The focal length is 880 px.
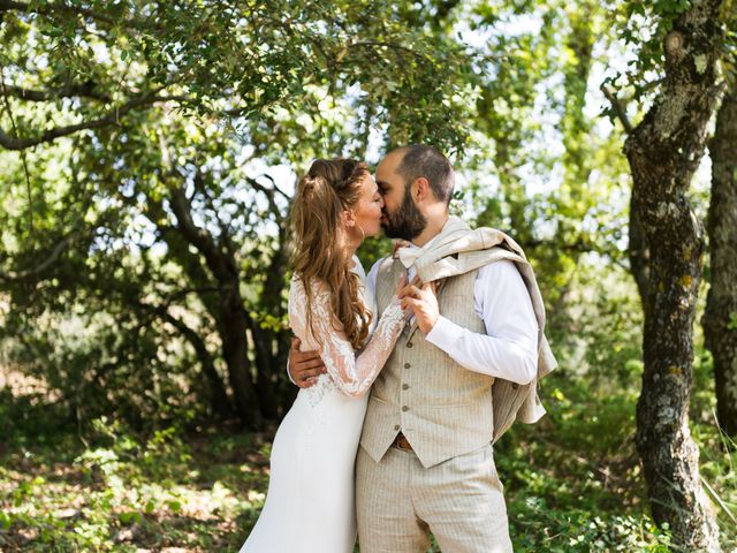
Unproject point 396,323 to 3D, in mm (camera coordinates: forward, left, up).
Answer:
(2883, -93, -153)

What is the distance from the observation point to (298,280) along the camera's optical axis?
3.00 metres

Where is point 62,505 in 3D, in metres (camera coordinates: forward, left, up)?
(5.82, 2.03, -1.52)

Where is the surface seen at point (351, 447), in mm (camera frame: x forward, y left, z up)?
(2979, 57, -581)

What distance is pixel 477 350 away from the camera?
2.69 m

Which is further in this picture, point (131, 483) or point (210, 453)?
point (210, 453)

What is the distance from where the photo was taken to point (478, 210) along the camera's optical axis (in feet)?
24.0

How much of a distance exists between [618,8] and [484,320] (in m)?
3.93

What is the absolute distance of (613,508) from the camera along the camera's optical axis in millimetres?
5988

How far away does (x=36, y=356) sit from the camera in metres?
8.77

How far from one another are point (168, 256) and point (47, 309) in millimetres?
1300

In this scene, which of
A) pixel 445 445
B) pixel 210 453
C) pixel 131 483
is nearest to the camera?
pixel 445 445

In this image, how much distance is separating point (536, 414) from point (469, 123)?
2.39 metres

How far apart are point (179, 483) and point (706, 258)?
4986mm

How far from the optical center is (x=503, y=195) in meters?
7.79

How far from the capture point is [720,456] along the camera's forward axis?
568 centimetres

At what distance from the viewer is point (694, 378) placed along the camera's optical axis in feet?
23.1

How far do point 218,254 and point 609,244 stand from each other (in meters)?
3.83

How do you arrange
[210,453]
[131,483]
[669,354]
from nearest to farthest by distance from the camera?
[669,354] < [131,483] < [210,453]

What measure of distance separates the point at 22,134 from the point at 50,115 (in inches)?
23.2

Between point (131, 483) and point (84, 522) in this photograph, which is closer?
point (84, 522)

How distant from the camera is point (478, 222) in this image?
24.1 ft

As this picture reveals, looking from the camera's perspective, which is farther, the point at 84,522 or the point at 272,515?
the point at 84,522
